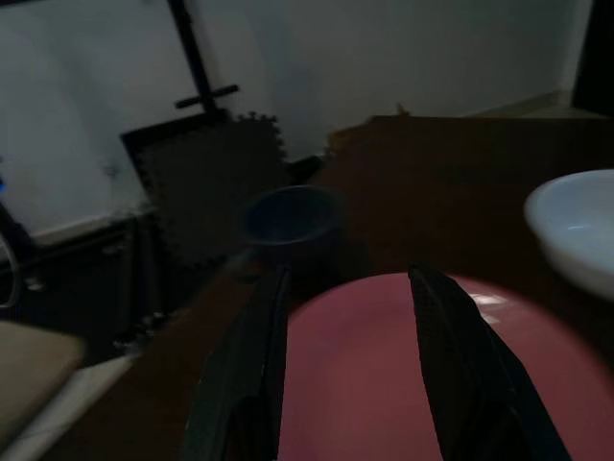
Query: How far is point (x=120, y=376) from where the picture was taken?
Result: Its depth is about 32.0 cm.
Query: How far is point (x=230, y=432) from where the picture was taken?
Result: Its depth is about 6.3 cm.
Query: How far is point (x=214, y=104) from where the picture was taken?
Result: Its depth is about 151.8 cm.
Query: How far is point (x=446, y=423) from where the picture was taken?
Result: Its depth is about 7.7 cm.
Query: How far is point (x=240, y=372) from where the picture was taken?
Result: Its depth is about 6.8 cm.
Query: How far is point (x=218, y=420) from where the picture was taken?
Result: Its depth is about 6.3 cm.
